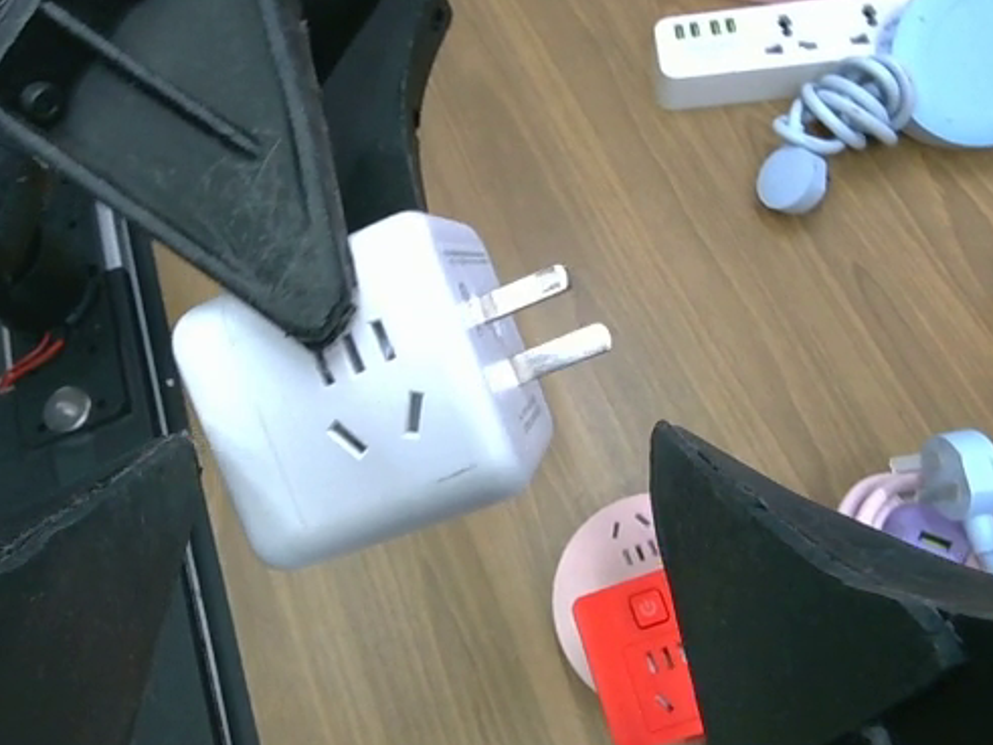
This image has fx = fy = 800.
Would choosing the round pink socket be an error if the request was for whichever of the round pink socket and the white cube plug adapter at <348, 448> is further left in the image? yes
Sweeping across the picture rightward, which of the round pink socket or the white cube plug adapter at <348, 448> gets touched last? the round pink socket
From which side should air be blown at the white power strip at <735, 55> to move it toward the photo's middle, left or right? right
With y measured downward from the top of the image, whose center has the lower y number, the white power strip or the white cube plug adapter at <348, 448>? the white power strip
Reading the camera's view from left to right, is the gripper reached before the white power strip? yes
